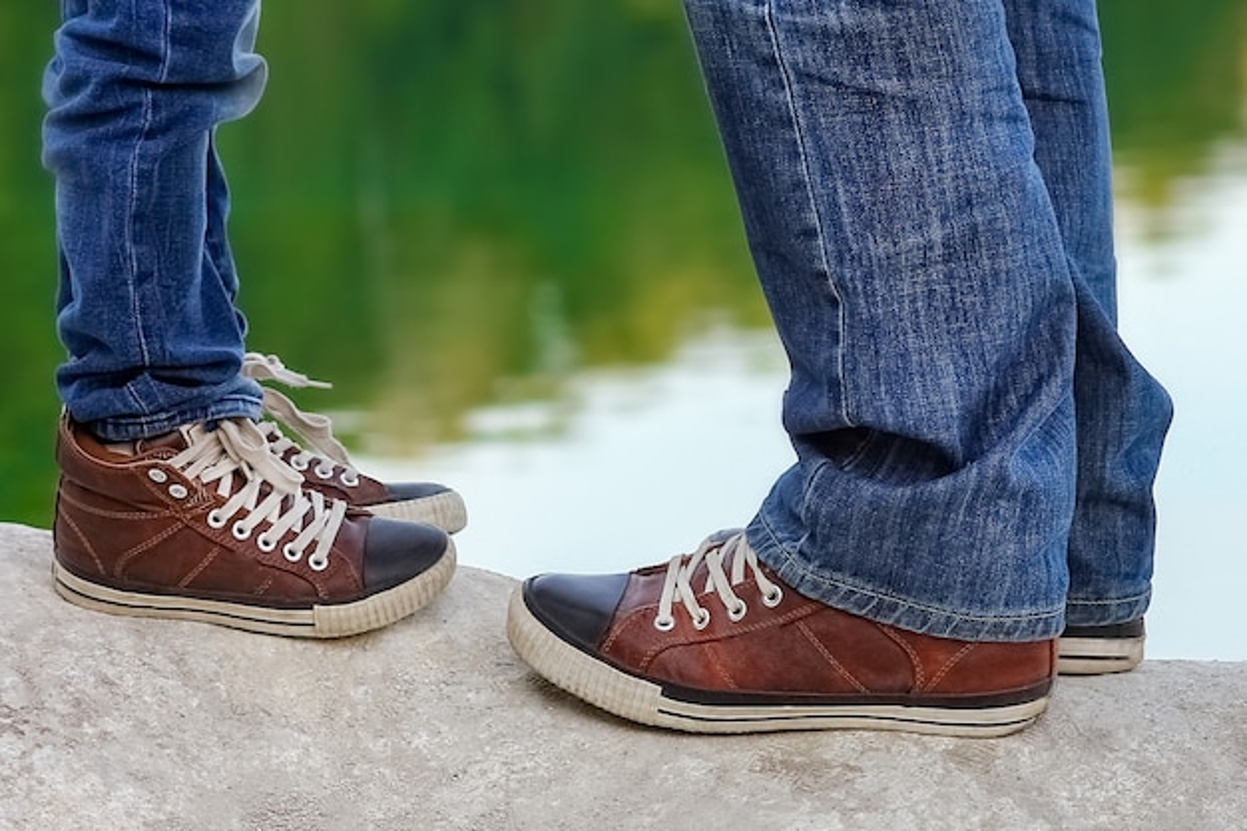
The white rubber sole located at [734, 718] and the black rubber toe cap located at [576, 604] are 0.4 feet apart.
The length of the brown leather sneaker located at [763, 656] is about 1.0 feet.
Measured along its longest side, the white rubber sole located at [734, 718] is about 0.9 feet.
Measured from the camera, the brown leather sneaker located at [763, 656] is 5.0 feet away.
